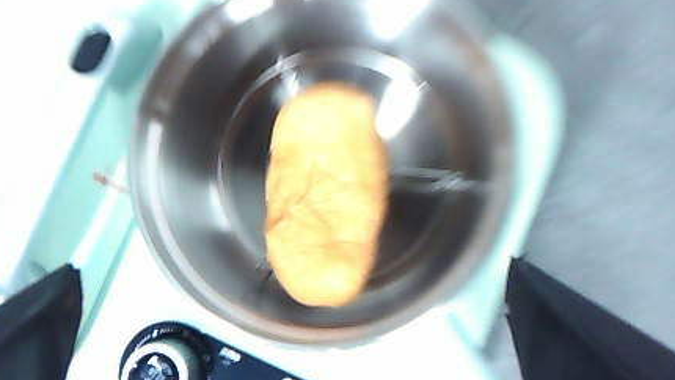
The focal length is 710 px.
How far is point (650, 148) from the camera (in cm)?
39.2
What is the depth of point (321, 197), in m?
0.277
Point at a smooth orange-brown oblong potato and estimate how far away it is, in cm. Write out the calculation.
Pixel: (328, 193)
Opposite edges: (264, 194), (388, 194)
Apparent span = 388 - 264 = 124 px
Physical span ~ 5.0 cm
Distance from the camera = focal length * physical span / apparent span = 710 * 5.0 / 124 = 28.6 cm
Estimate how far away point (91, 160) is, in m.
0.339
